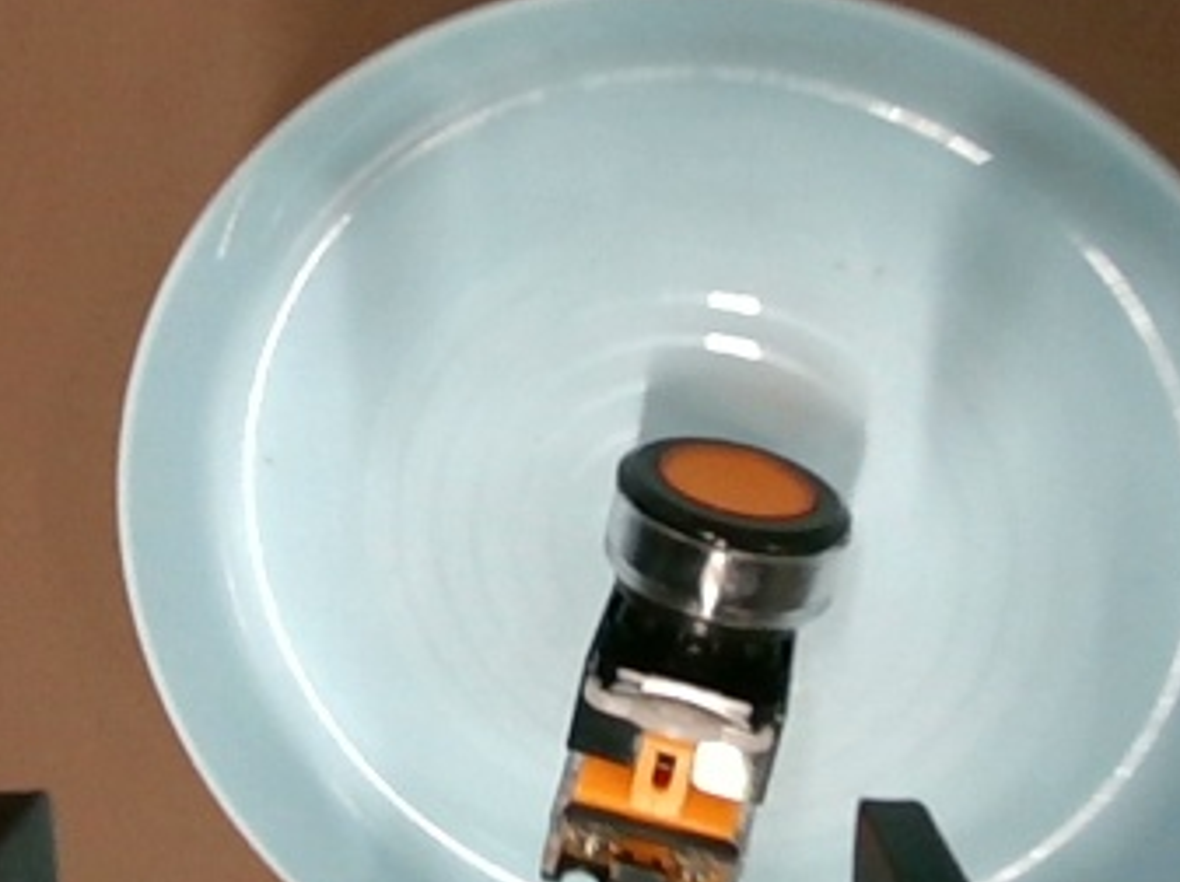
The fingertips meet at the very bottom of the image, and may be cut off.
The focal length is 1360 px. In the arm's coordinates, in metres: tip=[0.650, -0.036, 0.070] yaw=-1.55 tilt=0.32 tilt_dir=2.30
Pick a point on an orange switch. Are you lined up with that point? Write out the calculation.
Orange switch: at (695, 666)
Going straight down, the gripper lands at: (571, 628)
Gap right in the image ≈ 0.024 m
Gap up in the image ≈ 0.010 m, ignoring height (the point only appears below the landing spot because of the viewpoint)
Image right, in the arm's axes = (cos(yaw), sin(yaw)) = (cos(-1.55), sin(-1.55)) = (0.021, -1.000)
Image up, in the arm's axes = (-sin(yaw), cos(yaw)) = (1.000, 0.021)
Move = gap right × image right + gap up × image up = 0.024 × (0.021, -1.000) + 0.010 × (1.000, 0.021) = (0.011, -0.024) m
Target = tip + move = (0.650, -0.036) + (0.011, -0.024) = (0.661, -0.060) m
Length of the move = √(0.011² + (-0.024)²) = 0.026 m
Lined up (within 0.02 m)? 0.026 ≥ 0.02, so no
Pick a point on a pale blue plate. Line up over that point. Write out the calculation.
Pale blue plate: at (393, 561)
Going straight down, the gripper lands at: (571, 628)
Gap right in the image ≈ -0.030 m
Gap up in the image ≈ 0.010 m
Image right, in the arm's axes = (cos(yaw), sin(yaw)) = (cos(-1.55), sin(-1.55)) = (0.021, -1.000)
Image up, in the arm's axes = (-sin(yaw), cos(yaw)) = (1.000, 0.021)
Move = gap right × image right + gap up × image up = -0.030 × (0.021, -1.000) + 0.010 × (1.000, 0.021) = (0.009, 0.030) m
Target = tip + move = (0.650, -0.036) + (0.009, 0.030) = (0.659, -0.006) m
Length of the move = √(0.009² + 0.030²) = 0.031 m
Lined up before the move (within 0.02 m)? 0.031 ≥ 0.02, so no
